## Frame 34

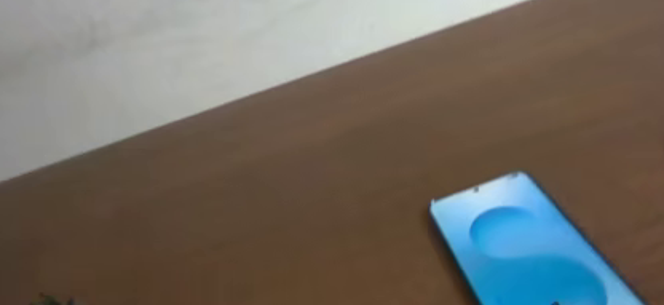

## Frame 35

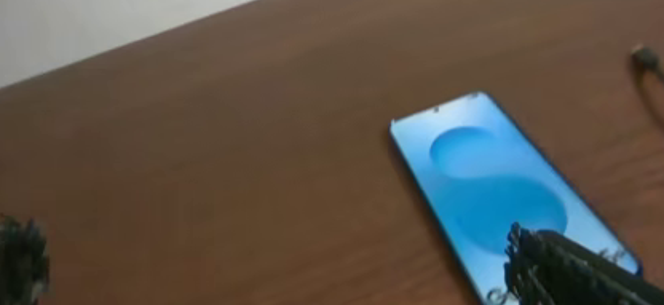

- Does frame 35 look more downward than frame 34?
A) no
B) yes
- B
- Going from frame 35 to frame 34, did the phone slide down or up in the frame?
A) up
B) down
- B
